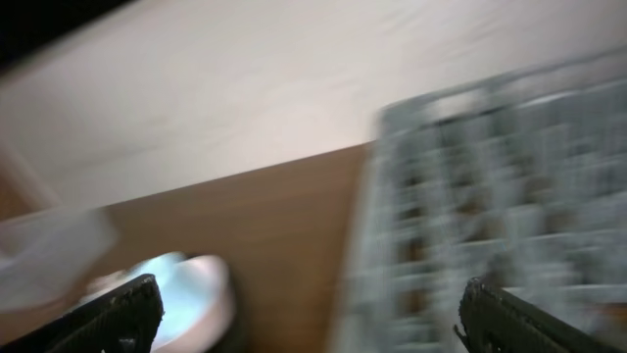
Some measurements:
[request] What is the depth value of point (249, 75), in millimeters?
[reply] 614 millimeters.
[request] Range to point (22, 246), in millimeters?
[reply] 719 millimeters.
[request] Measure how far point (507, 264) and point (373, 230) are from each other. In millimeters, please.
[reply] 124 millimeters.
[request] Can you tell me which is farther away, point (228, 85) or point (507, 264)?
[reply] Point (228, 85).
